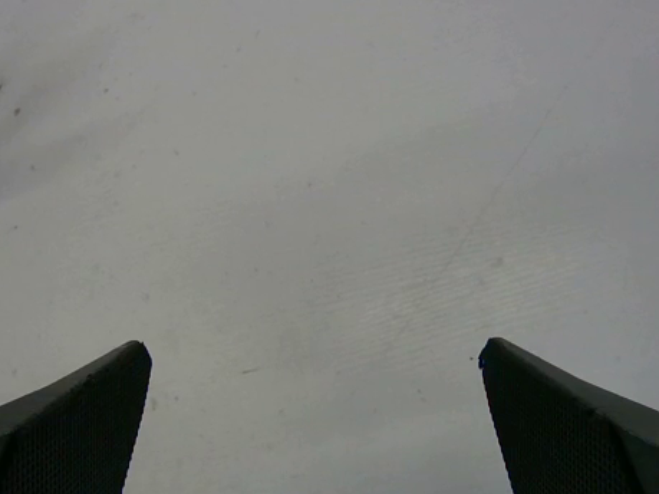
> What is the range offset of the point at (388, 119) behind the point at (15, 447)?
1. 17 cm
2. 38 cm
3. 26 cm
4. 55 cm
3
> Compute the depth of the point at (260, 237) in camera coordinates.
1. 72 cm
2. 34 cm
2
> Is it the case that the point at (101, 308) is closer to the camera than the point at (546, 342)?
1. No
2. Yes
1
